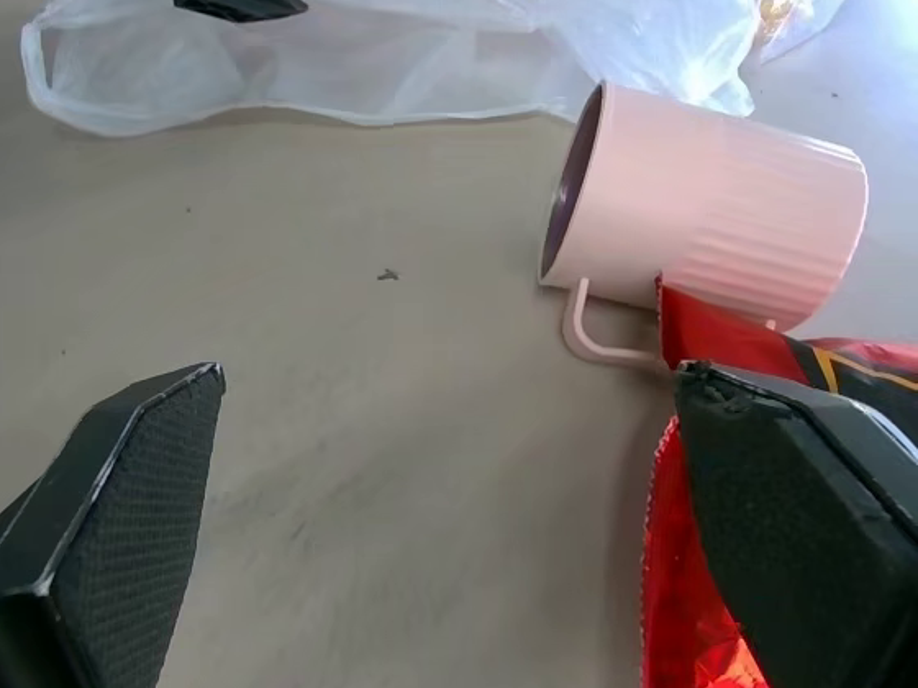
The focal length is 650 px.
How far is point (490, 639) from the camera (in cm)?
17.8
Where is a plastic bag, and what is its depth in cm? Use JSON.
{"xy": [417, 30], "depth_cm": 35.9}
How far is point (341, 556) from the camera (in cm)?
19.1
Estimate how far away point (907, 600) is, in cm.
5.5
